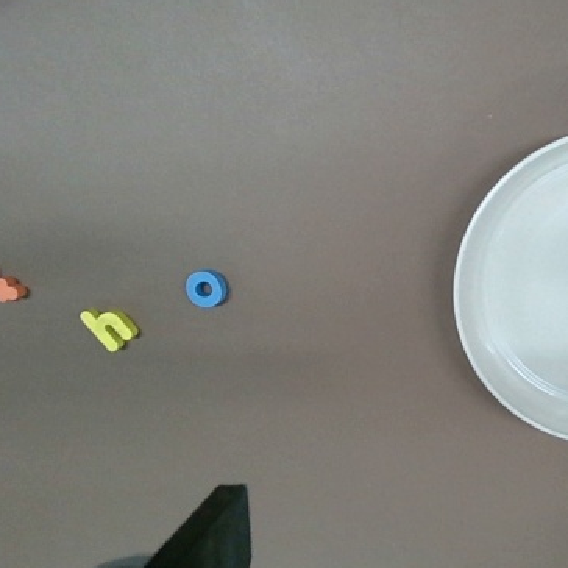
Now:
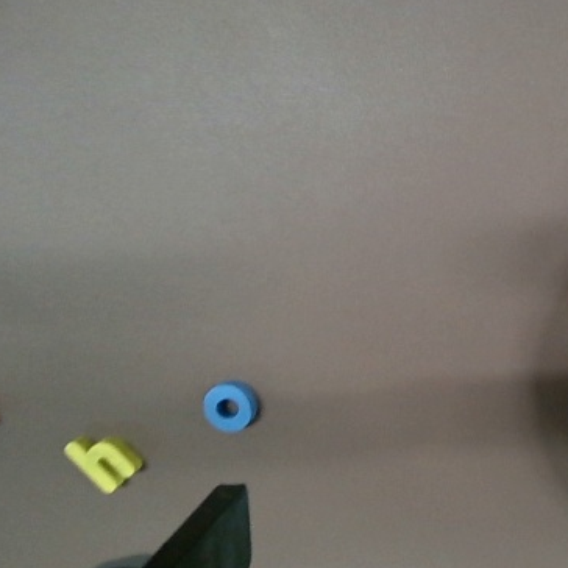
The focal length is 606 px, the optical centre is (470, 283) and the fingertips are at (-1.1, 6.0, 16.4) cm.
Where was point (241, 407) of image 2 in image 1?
[214, 289]
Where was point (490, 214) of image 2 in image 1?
[403, 150]
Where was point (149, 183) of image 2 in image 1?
[150, 114]
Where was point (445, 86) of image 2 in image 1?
[373, 52]
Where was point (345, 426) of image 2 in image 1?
[292, 308]
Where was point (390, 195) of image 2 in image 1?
[330, 132]
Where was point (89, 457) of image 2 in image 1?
[98, 323]
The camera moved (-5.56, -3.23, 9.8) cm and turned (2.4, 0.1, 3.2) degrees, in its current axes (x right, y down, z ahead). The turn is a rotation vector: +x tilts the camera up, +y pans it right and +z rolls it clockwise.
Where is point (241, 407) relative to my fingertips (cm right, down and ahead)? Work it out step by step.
Same point in image 1: (214, 289)
Lens distortion: small
Corrected for the turn = (214, 289) rotated by (-2.4, -0.1, -3.2) degrees = (214, 329)
Disparity in y = 329 - 407 = -78 px
Pixels from centre = 329 - 283 = 46 px
Depth = (focal length * move down - pixels from centre * move ahead) / disparity = (606 * (-3.23) - 46 * 9.8) / (-78) = (-1957.38 - 450.8) / (-78) = -2408.18 / (-78) = 30.9 cm
Right of the camera = (x - centre x) * depth / focal length = (241 - 470) * 30.9 / 606 = -11.7 cm
Down from the camera = (y - centre y) * depth / focal length = (407 - 283) * 30.9 / 606 = 6.3 cm
Offset = (right, down, depth) - fingertips = (-11.7, 6.3, 30.9) - (-1.1, 6.0, 16.4) = (-10.6, 0.3, 14.5) cm
Would the fingertips close on that exact spot? no
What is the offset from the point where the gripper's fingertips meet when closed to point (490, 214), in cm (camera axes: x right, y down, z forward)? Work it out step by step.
Same point in image 1: (403, 150)
Lens distortion: small
Corrected for the turn = (403, 150) rotated by (-2.4, -0.1, -3.2) degrees = (396, 180)
Disparity in x = 396 - 490 = -94 px
Pixels from centre = 396 - 470 = -74 px
Depth = (focal length * move right - pixels from centre * move ahead) / disparity = (606 * (-5.56) - (-74) * 9.8) / (-94) = (-3369.36 - (-725.2)) / (-94) = -2644.16 / (-94) = 28.1 cm
Right of the camera = (x - centre x) * depth / focal length = (490 - 470) * 28.1 / 606 = 0.9 cm
Down from the camera = (y - centre y) * depth / focal length = (214 - 283) * 28.1 / 606 = -3.2 cm
Offset = (right, down, depth) - fingertips = (0.9, -3.2, 28.1) - (-1.1, 6.0, 16.4) = (2.0, -9.2, 11.7) cm
Would the fingertips close on that exact spot? no
